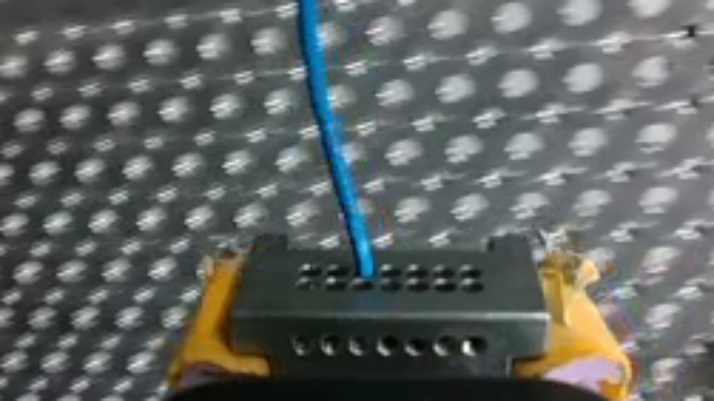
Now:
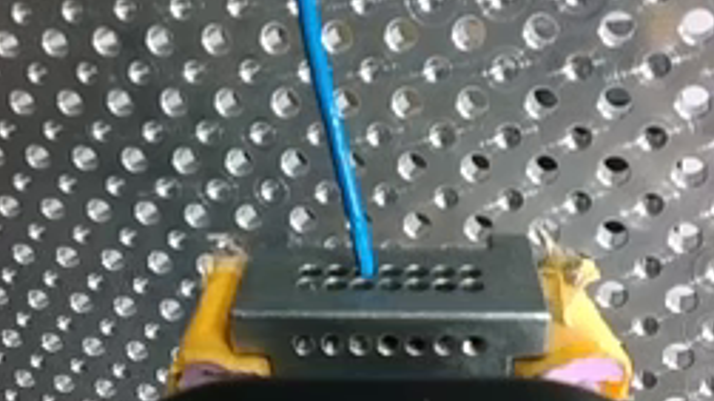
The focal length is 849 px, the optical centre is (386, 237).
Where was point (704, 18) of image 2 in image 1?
out of view
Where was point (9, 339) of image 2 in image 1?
out of view
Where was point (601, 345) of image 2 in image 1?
on the gripper
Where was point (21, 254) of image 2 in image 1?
out of view
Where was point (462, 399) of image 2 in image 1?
on the gripper
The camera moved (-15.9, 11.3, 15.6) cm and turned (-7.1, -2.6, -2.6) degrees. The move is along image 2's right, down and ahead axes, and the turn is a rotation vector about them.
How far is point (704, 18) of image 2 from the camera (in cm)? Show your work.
Match in image 1: out of view, so can't triangulate
Depth by eye: about 21.9 cm
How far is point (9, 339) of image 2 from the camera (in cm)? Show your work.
Match in image 1: out of view, so can't triangulate
Depth by eye: about 35.9 cm
